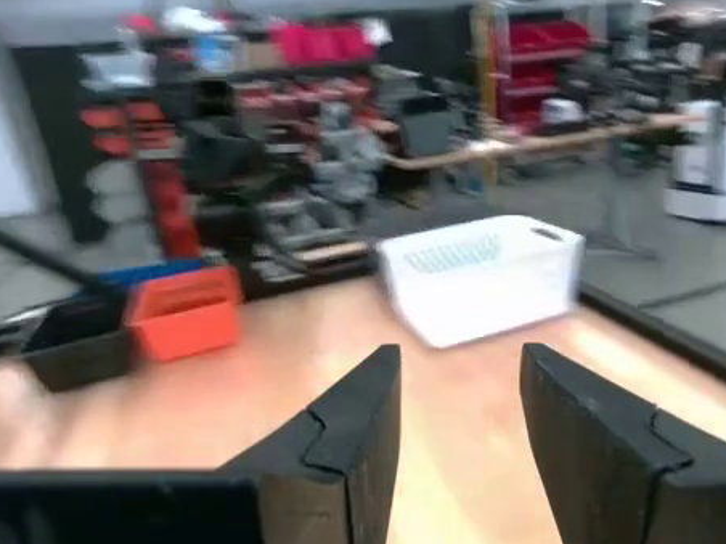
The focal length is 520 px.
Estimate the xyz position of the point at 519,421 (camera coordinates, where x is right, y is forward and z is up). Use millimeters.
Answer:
(124, 401, -119)

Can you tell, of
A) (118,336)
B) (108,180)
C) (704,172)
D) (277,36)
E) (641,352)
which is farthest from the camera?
(704,172)

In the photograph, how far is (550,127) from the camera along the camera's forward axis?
263.4 cm

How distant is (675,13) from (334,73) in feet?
10.993

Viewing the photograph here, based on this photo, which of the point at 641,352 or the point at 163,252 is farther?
the point at 163,252

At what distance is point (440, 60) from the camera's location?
4.299 m

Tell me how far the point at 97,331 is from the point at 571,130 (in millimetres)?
2424

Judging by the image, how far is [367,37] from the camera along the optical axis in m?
2.220

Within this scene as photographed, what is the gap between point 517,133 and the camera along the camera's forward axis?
2561 millimetres

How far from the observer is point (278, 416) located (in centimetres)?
46.3

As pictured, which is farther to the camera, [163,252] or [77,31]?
[77,31]

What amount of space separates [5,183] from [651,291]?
200.30 inches

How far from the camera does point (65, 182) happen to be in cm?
401.9

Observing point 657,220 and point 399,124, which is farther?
point 657,220

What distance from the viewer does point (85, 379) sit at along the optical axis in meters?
0.569

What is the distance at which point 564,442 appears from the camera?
0.080 metres

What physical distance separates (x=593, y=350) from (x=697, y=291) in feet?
7.911

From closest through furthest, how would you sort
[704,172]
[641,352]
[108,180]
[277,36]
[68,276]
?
[641,352] < [68,276] < [277,36] < [108,180] < [704,172]

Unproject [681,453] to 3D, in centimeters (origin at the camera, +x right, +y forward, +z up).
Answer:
(3.8, 5.8, -2.2)

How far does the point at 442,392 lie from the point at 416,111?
2.015m

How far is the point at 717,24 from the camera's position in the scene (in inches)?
146.52

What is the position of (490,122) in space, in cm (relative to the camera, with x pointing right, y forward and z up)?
(69.0, 274.2, 80.4)

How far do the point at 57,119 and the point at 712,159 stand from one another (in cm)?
448.8
